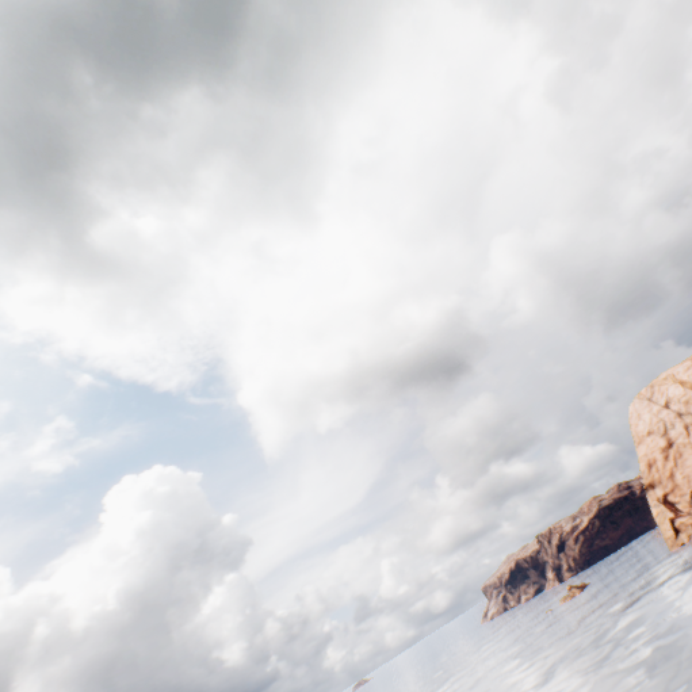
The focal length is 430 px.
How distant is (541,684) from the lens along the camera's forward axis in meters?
51.3

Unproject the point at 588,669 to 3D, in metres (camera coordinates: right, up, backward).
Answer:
(26.43, -35.10, -46.01)

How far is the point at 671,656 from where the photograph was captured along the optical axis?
3649 centimetres

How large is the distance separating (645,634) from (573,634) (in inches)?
919

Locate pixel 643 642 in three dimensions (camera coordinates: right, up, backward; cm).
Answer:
(3072, -3046, -4340)

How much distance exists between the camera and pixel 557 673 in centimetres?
5126

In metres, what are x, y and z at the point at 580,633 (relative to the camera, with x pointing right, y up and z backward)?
(34.92, -42.56, -62.94)

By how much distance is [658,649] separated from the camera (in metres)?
39.5

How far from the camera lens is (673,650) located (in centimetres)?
3719

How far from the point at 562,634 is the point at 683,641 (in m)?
38.1

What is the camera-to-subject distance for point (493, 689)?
6276cm

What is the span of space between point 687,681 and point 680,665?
12.4ft

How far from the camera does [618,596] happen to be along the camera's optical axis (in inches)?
2783

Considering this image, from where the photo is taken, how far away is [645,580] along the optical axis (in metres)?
69.8

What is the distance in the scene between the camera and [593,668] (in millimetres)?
45378
